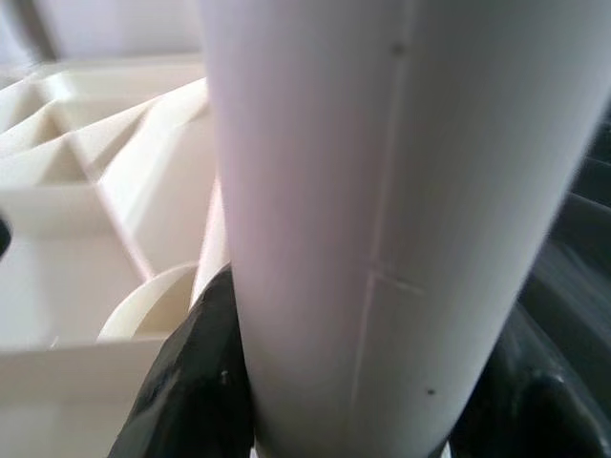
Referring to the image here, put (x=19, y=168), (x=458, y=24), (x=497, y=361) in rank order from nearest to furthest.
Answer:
(x=458, y=24) < (x=497, y=361) < (x=19, y=168)

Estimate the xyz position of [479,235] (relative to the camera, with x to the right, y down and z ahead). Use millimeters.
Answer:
(22, 2, 49)

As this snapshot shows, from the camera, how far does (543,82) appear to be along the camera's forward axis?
4.0 centimetres

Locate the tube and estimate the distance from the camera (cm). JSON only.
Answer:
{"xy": [381, 192], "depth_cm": 4.6}

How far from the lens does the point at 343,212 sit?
0.159ft

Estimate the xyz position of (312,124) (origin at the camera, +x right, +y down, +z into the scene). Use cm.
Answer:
(0.1, -1.1, 4.5)

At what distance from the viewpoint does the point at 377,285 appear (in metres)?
0.053

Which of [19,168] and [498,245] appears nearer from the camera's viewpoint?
[498,245]

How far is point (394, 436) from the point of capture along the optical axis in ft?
0.186

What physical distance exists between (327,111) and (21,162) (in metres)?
0.280

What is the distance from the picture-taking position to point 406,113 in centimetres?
4.1

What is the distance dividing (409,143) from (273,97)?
0.017 metres

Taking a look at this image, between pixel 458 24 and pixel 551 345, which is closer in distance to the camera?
pixel 458 24

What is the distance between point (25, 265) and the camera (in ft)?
0.640

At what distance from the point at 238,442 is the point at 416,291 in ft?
0.125

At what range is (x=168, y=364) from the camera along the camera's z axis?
0.193ft

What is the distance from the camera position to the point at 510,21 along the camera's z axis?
0.037 metres
